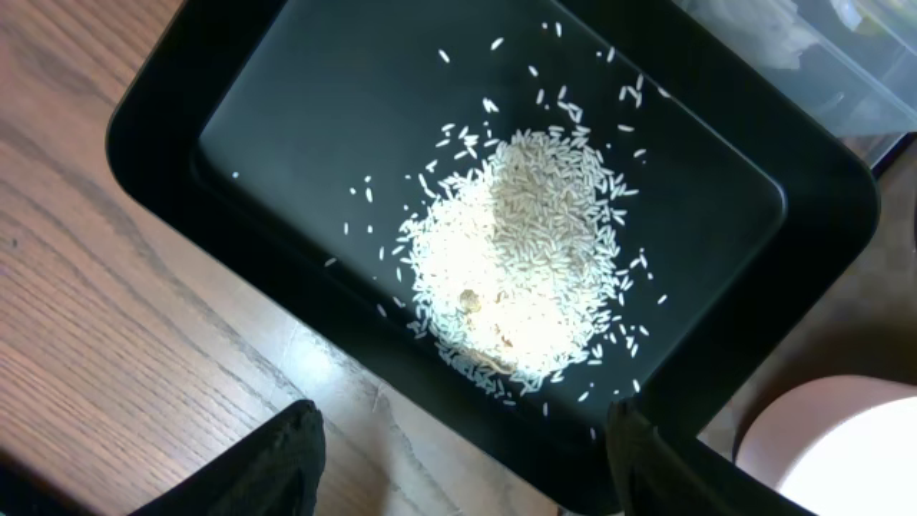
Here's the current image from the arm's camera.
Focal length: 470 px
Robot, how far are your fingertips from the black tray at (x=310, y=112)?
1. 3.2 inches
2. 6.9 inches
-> 2
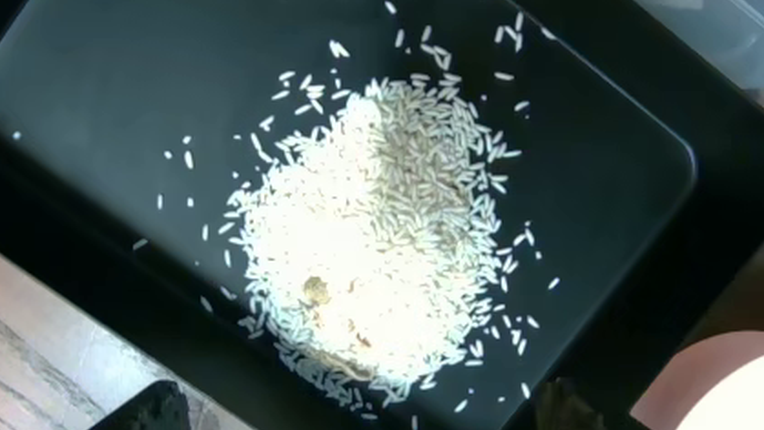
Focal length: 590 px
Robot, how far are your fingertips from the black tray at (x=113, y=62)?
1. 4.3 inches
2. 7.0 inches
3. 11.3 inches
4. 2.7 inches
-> 2
